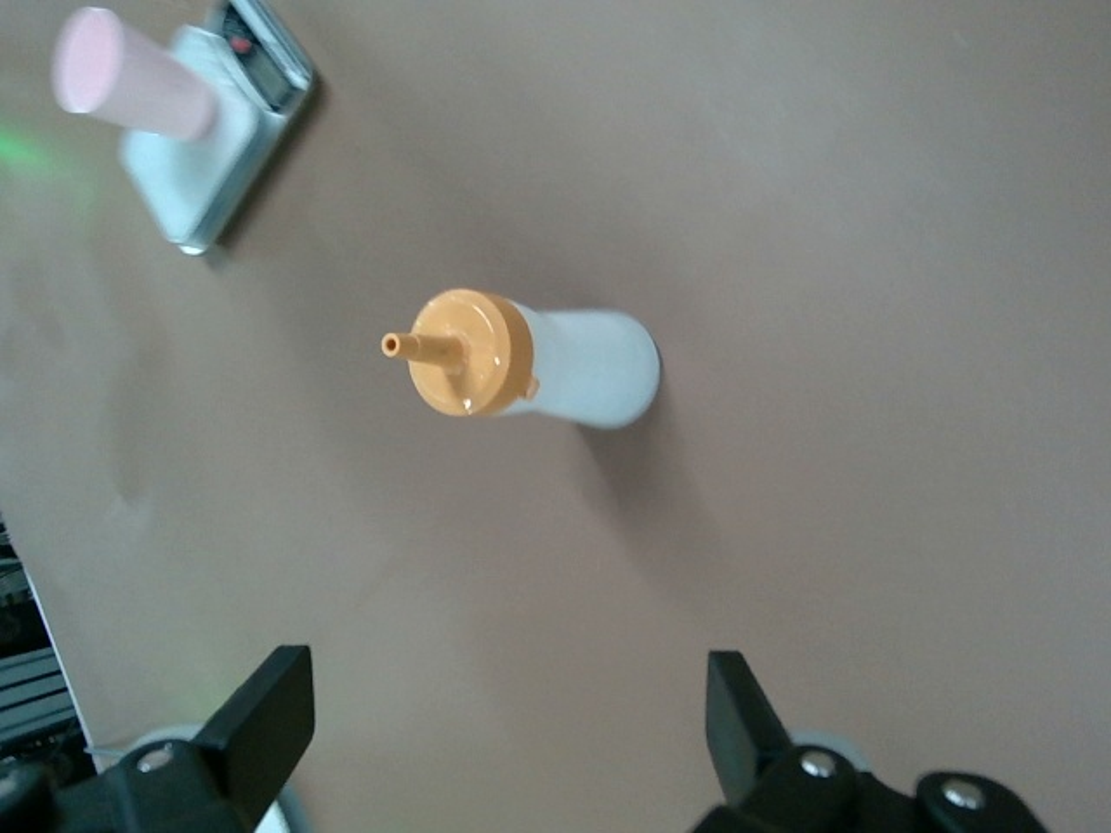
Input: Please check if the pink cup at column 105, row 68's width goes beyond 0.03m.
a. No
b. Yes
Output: b.
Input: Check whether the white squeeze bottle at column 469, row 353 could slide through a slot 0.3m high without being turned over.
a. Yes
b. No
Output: a.
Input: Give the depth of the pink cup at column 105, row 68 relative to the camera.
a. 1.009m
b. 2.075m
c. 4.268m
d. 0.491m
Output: d.
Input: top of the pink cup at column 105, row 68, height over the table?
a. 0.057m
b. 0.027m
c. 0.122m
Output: c.
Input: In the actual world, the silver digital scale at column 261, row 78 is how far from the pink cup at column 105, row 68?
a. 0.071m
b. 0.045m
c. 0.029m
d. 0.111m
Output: d.
